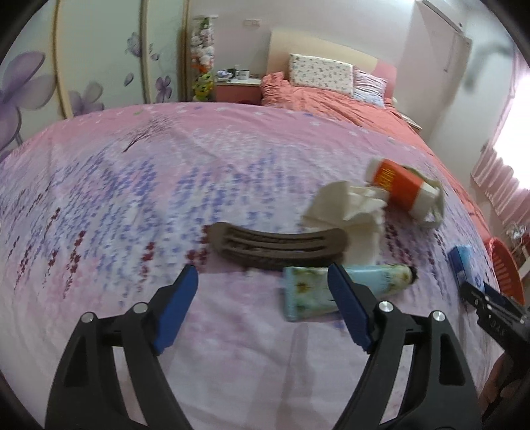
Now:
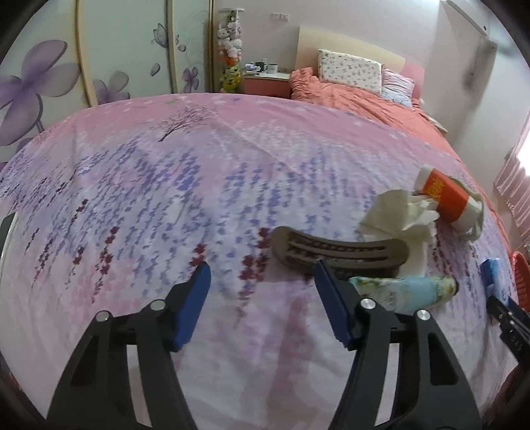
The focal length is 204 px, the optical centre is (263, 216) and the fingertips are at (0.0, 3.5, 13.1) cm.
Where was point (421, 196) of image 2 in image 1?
[371, 186]
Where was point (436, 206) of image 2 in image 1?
[387, 196]
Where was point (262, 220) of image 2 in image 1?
[206, 218]
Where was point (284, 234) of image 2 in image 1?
[221, 229]
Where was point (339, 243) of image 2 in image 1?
[277, 236]
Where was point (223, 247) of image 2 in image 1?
[169, 244]
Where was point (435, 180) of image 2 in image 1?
[386, 170]
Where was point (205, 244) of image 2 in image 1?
[155, 242]
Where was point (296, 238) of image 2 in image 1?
[234, 232]
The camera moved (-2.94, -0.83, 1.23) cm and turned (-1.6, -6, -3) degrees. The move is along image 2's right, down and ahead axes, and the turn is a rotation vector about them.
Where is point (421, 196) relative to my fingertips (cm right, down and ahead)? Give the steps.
In image 1: (371, 186)
Lens distortion: too large to triangulate
Estimated depth ≈ 16.2 cm
Right of the camera ≈ 16.1 cm
Down from the camera ≈ -2.0 cm
From the fingertips = (right, down, depth) − fingertips = (16.1, -2.0, 16.2) − (0.0, 3.5, 13.1) = (16.1, -5.5, 3.1) cm
If I closed now, would that point be between the fingertips? no
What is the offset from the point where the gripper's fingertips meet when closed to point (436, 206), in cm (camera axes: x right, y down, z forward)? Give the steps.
In image 1: (387, 196)
Lens distortion: too large to triangulate
Estimated depth ≈ 14.3 cm
Right of the camera ≈ 16.6 cm
Down from the camera ≈ -0.9 cm
From the fingertips = (right, down, depth) − fingertips = (16.6, -0.9, 14.3) − (0.0, 3.5, 13.1) = (16.6, -4.4, 1.2) cm
If I closed now, would that point be between the fingertips? no
